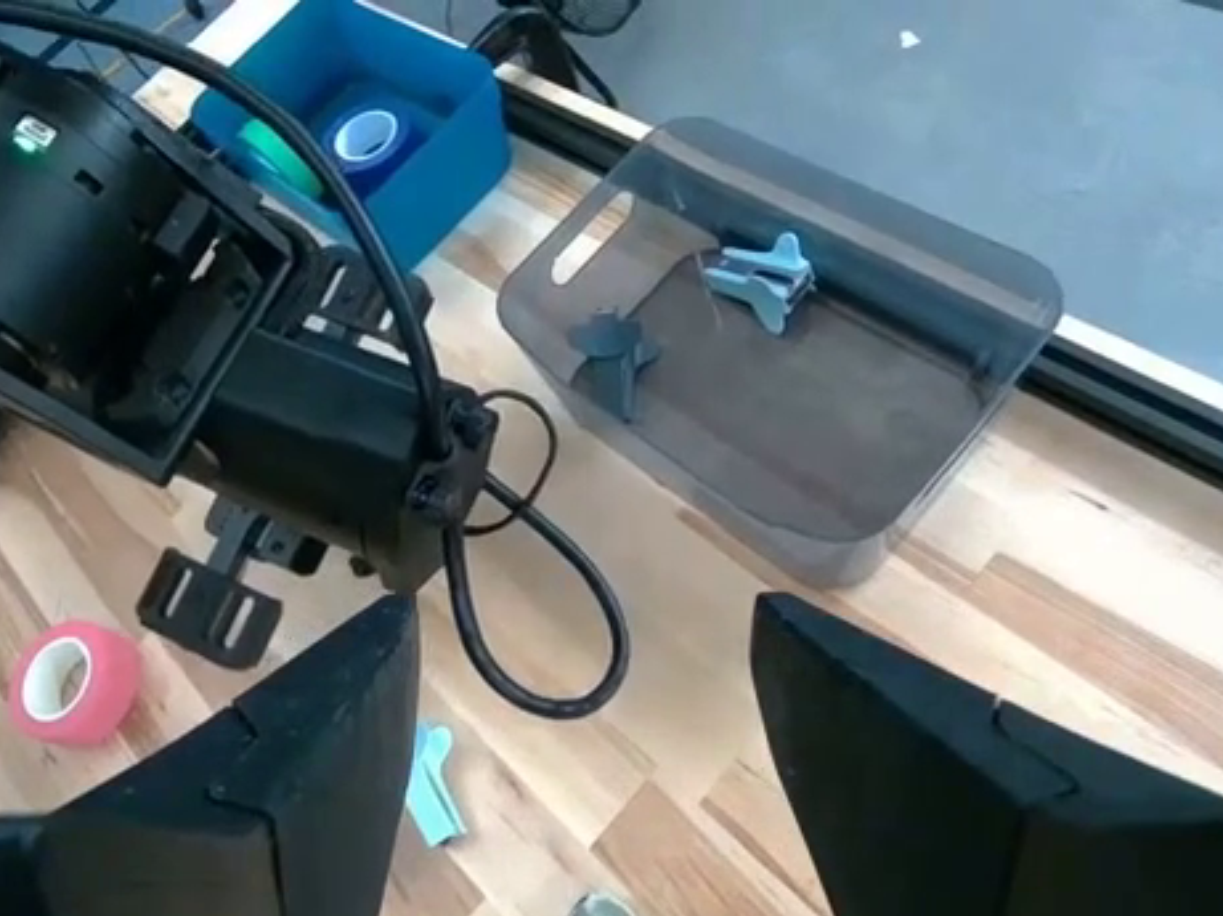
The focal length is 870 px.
If the two vertical halves of the frame changed places, would the tape roll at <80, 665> be found to the left of the centre line?
Answer: no
Someone facing the camera is told to glance toward the tape roll. With 12 o'clock straight ahead, should they glance nearer 3 o'clock or 9 o'clock?
Answer: 3 o'clock
Which image direction, right or left, takes a centred tool toward the blue bin at <338, 57>?
Answer: left
